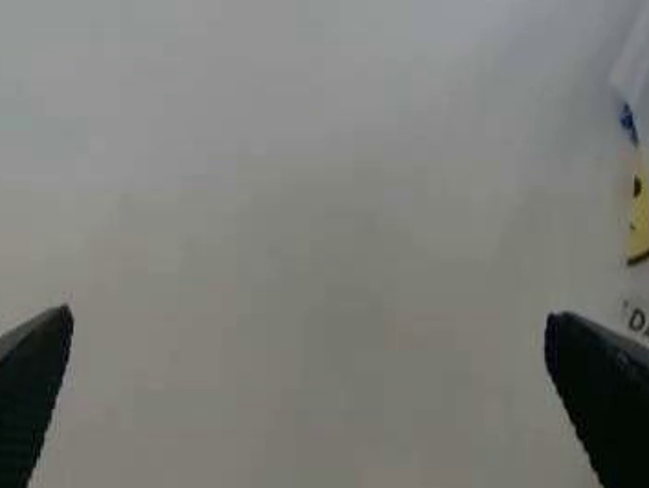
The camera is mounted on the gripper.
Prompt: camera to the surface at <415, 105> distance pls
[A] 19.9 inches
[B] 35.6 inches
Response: [A] 19.9 inches

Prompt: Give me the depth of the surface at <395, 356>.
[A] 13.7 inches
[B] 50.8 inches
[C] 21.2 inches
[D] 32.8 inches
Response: [C] 21.2 inches

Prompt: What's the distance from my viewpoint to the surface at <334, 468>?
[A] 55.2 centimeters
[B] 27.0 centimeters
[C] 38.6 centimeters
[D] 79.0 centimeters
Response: [A] 55.2 centimeters

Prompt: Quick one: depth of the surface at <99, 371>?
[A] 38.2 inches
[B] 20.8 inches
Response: [B] 20.8 inches

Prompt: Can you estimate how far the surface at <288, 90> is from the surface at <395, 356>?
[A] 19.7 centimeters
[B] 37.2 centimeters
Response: [A] 19.7 centimeters

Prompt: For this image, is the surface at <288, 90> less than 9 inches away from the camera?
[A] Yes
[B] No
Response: [B] No

